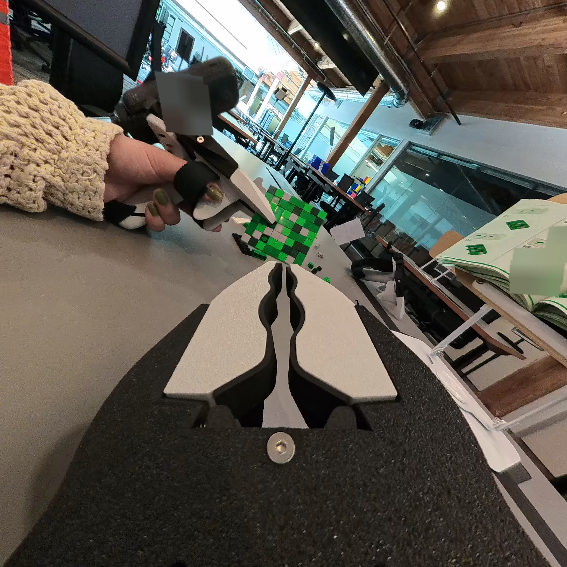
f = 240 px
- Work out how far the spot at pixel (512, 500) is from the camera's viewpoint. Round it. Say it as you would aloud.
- twenty-eight centimetres
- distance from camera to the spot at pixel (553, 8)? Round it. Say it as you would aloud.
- two hundred forty-seven centimetres
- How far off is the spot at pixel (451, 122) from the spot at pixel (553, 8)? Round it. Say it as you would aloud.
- two hundred seven centimetres
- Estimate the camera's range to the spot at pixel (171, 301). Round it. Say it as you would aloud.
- twenty centimetres
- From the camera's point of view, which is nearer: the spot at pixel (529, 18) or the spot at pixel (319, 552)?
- the spot at pixel (319, 552)
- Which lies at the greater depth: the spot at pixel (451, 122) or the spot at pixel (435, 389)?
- the spot at pixel (451, 122)
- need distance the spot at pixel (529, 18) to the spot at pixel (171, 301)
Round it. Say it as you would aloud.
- four hundred seventy-five centimetres
